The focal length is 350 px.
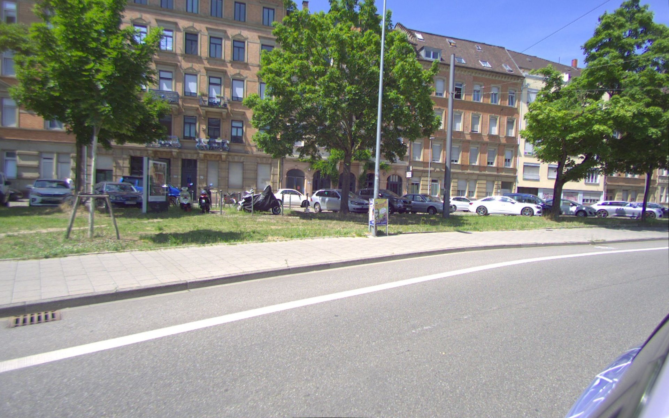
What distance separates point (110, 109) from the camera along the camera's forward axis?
818cm

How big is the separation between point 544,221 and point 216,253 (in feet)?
62.0

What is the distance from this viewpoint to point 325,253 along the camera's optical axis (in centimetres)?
847

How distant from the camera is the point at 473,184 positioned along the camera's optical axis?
125 ft

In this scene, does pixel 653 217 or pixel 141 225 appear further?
pixel 653 217

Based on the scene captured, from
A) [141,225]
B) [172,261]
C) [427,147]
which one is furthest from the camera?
[427,147]

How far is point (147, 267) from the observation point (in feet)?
20.9

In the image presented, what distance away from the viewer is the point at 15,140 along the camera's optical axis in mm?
26237

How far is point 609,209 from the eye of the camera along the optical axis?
94.0ft

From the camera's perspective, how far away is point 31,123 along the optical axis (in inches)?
1047

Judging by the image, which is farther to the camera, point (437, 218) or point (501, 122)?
point (501, 122)

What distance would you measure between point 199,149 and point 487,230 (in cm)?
2318

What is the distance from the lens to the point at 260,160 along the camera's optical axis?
31.4 m

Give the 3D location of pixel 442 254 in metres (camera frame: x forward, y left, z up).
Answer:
(9.54, -3.11, -1.30)

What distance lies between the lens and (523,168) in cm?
3960

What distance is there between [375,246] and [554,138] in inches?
640

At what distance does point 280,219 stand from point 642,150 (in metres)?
21.6

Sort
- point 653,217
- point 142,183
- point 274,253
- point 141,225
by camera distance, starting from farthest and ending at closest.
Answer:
1. point 653,217
2. point 142,183
3. point 141,225
4. point 274,253

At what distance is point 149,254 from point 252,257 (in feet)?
7.11

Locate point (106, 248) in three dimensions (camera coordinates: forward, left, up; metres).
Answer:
(7.74, 5.00, -0.94)

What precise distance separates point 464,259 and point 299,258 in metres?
4.26

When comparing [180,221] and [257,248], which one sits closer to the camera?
[257,248]

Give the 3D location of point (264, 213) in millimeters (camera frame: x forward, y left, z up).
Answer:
(17221, 3251, -405)
